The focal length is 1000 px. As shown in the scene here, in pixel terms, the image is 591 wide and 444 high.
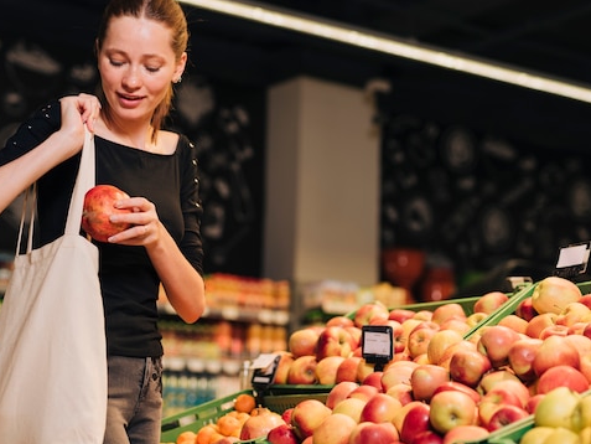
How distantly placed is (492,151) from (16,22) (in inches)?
186

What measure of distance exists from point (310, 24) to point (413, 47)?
0.78 metres

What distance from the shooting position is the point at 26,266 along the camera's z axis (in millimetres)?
2080

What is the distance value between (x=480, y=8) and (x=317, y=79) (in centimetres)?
151

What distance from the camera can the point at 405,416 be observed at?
2086 millimetres

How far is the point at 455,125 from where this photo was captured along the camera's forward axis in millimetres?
9730

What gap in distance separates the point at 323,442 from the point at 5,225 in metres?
5.66

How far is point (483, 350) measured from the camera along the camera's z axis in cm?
236

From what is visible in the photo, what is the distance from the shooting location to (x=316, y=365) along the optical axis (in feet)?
9.77

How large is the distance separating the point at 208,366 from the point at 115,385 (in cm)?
539

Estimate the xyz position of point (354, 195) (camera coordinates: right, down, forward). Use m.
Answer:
(0.51, -0.23, 8.62)

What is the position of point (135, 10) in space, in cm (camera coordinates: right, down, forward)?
(-35, -46, 220)

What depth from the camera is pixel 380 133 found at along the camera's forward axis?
9.12 m

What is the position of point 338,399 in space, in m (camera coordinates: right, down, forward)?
(0.11, 0.44, 2.49)

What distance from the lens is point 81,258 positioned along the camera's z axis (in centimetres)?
199

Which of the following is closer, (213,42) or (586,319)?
(586,319)

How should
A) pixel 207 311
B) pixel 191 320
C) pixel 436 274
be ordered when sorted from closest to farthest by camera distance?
1. pixel 191 320
2. pixel 207 311
3. pixel 436 274

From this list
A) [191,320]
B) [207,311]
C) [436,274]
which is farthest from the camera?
[436,274]

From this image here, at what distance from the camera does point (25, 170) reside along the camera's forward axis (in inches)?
80.4

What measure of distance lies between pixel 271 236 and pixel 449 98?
2390 millimetres

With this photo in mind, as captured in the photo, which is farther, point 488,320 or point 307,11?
point 307,11

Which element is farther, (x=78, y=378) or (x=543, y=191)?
(x=543, y=191)

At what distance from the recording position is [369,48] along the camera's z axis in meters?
6.53
